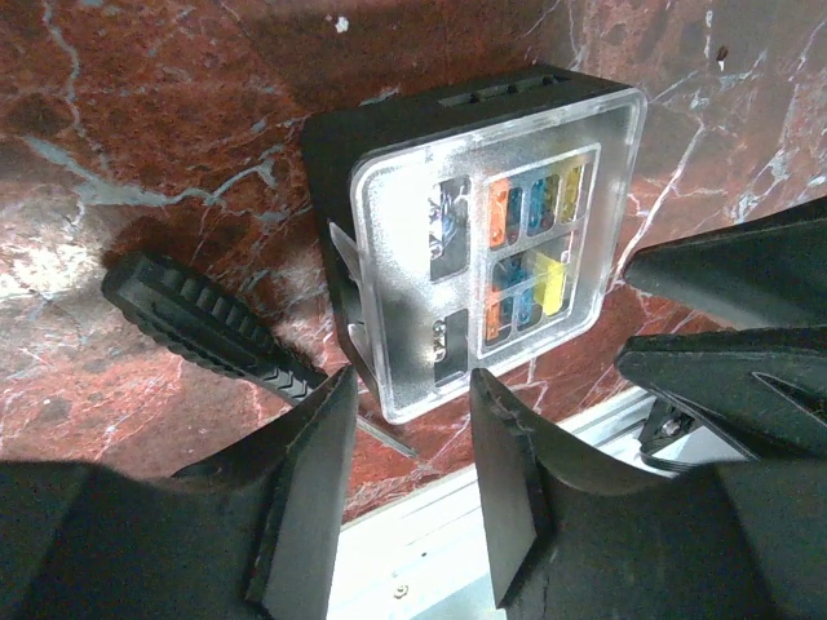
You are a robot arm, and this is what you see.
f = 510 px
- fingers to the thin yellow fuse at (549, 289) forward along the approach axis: 2.6 cm.
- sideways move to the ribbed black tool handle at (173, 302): 5.1 cm to the left.
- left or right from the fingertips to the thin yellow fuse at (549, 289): Right.
